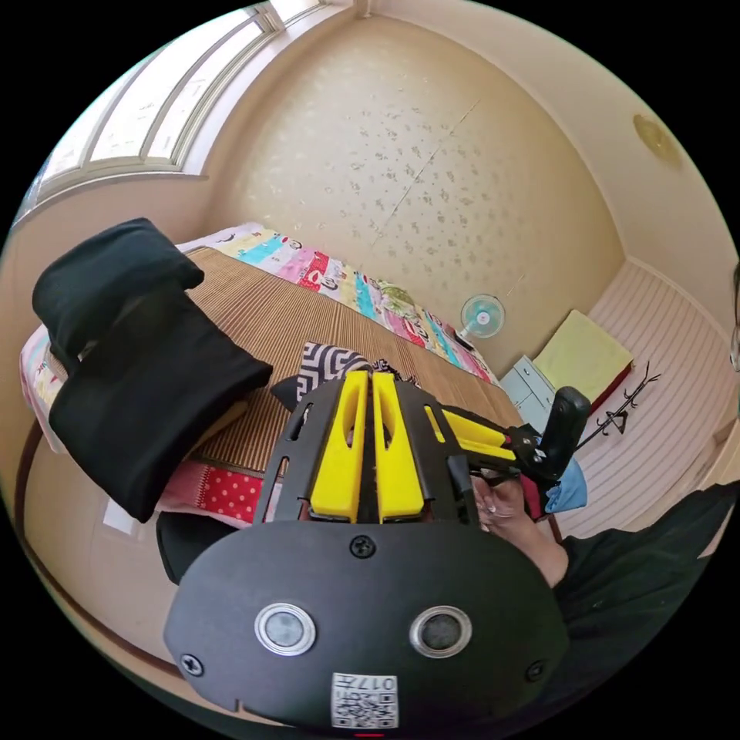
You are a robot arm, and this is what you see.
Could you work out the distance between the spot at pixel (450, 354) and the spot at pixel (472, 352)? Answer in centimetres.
~53.7 centimetres

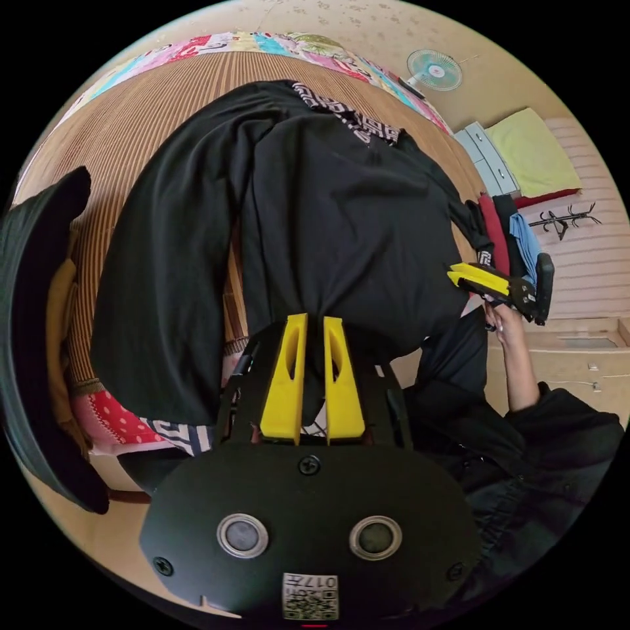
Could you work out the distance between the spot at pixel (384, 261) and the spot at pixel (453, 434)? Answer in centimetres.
~40.1 centimetres

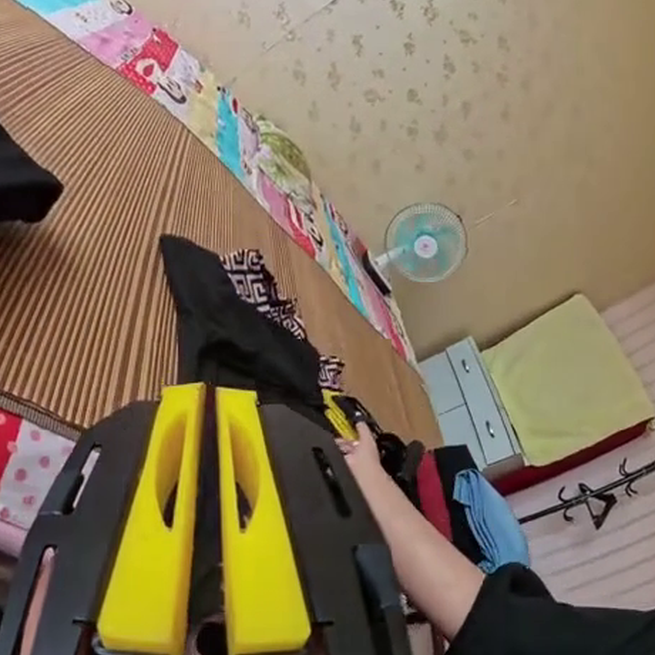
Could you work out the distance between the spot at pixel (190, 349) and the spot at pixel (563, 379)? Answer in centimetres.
~311.8 centimetres

